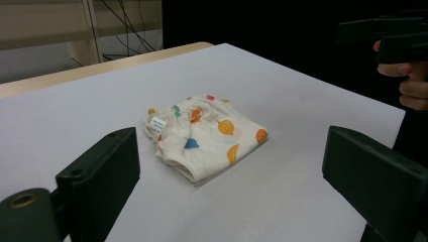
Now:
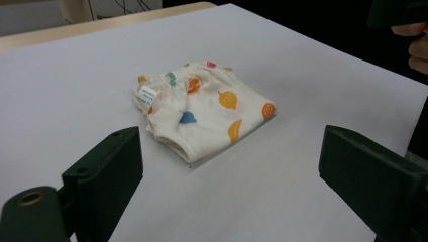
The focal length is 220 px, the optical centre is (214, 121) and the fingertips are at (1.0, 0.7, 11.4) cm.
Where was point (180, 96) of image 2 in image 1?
[184, 125]
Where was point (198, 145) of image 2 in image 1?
[201, 166]
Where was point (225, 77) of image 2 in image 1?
[223, 108]
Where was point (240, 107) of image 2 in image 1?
[237, 133]
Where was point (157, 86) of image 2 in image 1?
[165, 117]
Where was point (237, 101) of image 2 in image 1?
[234, 128]
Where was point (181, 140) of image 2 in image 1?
[186, 162]
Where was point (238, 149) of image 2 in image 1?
[236, 170]
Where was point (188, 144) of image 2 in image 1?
[193, 165]
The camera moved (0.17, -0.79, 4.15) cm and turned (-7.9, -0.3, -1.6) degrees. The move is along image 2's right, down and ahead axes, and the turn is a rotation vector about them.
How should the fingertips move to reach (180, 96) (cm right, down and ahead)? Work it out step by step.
Same point in image 1: (184, 125)
Lens distortion: small
Corrected for the turn = (184, 125) rotated by (7.9, 0.3, 1.6) degrees = (185, 94)
Parallax in x = 185 - 180 = 5 px, too small to triangulate
Depth ~ 28.3 cm
Right of the camera = (x - centre x) * depth / focal length = (180 - 214) * 28.3 / 220 = -4.4 cm
Down from the camera = (y - centre y) * depth / focal length = (96 - 121) * 28.3 / 220 = -3.2 cm
Offset = (right, down, depth) - fingertips = (-4.4, -3.2, 28.3) - (1.0, 0.7, 11.4) = (-5.4, -3.9, 16.9) cm
Between the fingers? no
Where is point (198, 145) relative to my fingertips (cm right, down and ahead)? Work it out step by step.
Same point in image 1: (201, 166)
Lens distortion: small
Corrected for the turn = (201, 166) rotated by (7.9, 0.3, 1.6) degrees = (202, 135)
Parallax in y = 135 - 145 = -10 px
Pixels from centre = 135 - 121 = 14 px
Depth = (focal length * move down - pixels from centre * move ahead) / parallax = (220 * (-0.79) - 14 * 4.15) / (-10) = (-173.8 - 58.1) / (-10) = -231.9 / (-10) = 23.2 cm
Right of the camera = (x - centre x) * depth / focal length = (198 - 214) * 23.2 / 220 = -1.7 cm
Down from the camera = (y - centre y) * depth / focal length = (145 - 121) * 23.2 / 220 = 2.5 cm
Offset = (right, down, depth) - fingertips = (-1.7, 2.5, 23.2) - (1.0, 0.7, 11.4) = (-2.7, 1.8, 11.8) cm
Between the fingers? no
